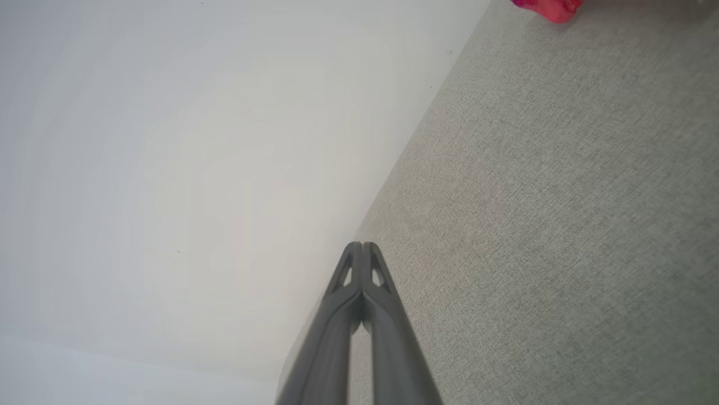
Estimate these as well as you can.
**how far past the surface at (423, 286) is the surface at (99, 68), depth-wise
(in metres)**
0.14 meters

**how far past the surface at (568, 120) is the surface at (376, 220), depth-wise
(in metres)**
0.22 meters

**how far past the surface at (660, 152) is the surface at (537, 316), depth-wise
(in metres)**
0.03 meters

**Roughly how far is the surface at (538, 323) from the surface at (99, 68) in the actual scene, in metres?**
0.58 meters

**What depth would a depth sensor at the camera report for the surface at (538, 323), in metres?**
0.14 meters

